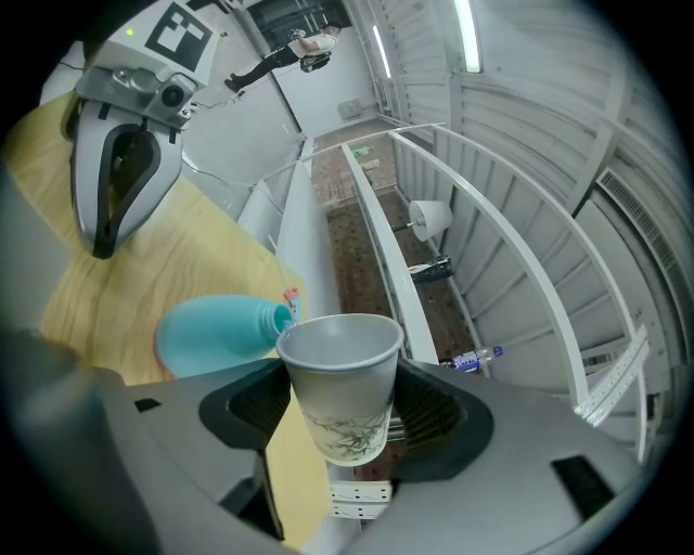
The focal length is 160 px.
From this vantage point, how far off is the spot at x=286, y=359? Roughly is fine. Tell me briefly.
Along the camera's viewing axis, the spot at x=286, y=359 is 7 cm out.

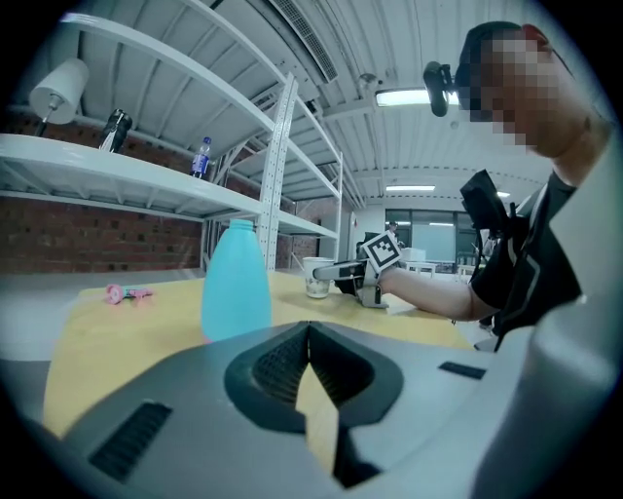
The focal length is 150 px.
From this vantage point, how far off is the spot at x=373, y=177? Roughly is fine. Tell me briefly.
Along the camera's viewing axis, the spot at x=373, y=177 is 323 cm out.

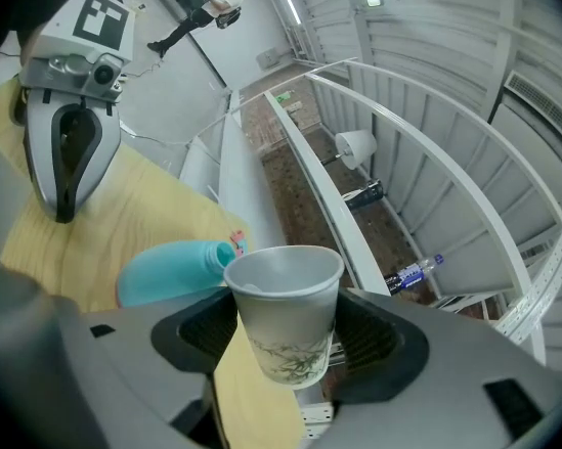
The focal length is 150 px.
From this vantage point, how far off is the spot at x=261, y=203? Roughly is fine. Tell me briefly.
Along the camera's viewing axis, the spot at x=261, y=203 is 105 cm out.

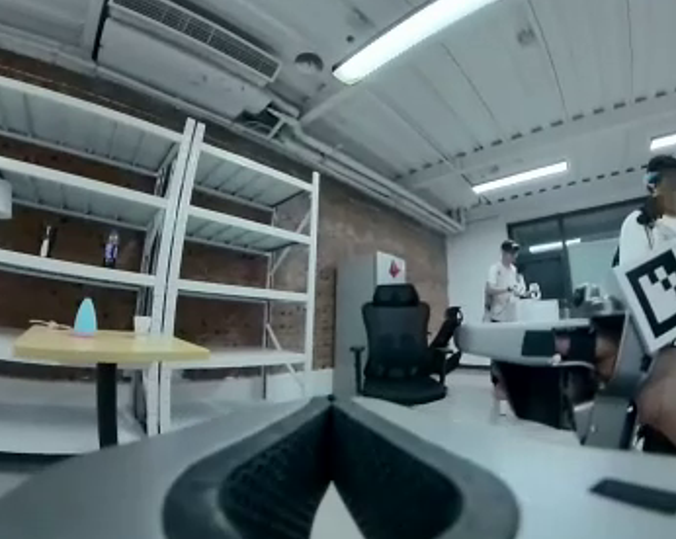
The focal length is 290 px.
From this vantage point, how far off is the spot at x=495, y=190? Roughly is fine. Tell me briefly.
Along the camera's viewing axis, the spot at x=495, y=190 is 443 cm out.

